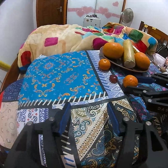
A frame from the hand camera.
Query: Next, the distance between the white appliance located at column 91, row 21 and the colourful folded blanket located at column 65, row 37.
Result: 1.311m
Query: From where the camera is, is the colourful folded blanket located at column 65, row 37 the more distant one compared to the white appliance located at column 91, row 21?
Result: nope
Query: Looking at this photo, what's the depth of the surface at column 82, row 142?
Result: 0.096m
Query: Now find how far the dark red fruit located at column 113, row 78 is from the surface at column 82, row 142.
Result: 0.149m
